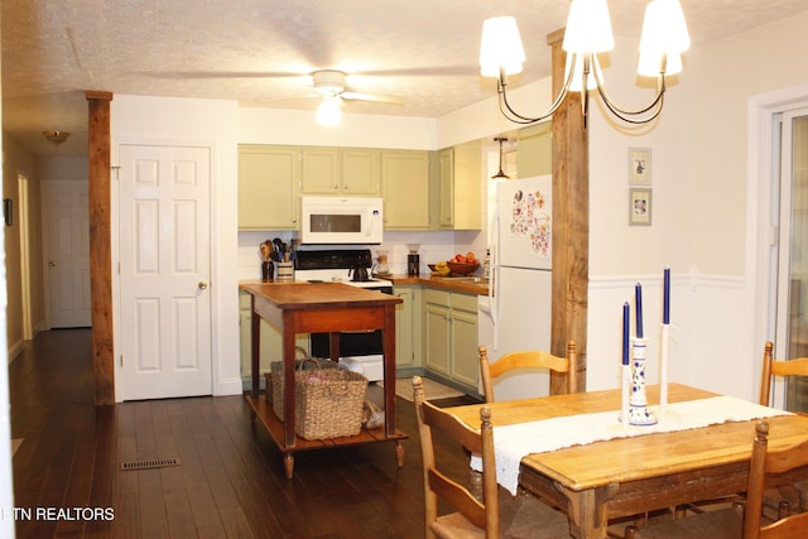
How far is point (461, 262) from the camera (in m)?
6.29
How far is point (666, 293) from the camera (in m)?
2.08
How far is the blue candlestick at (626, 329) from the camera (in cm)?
198.2
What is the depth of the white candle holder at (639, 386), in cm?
206.8
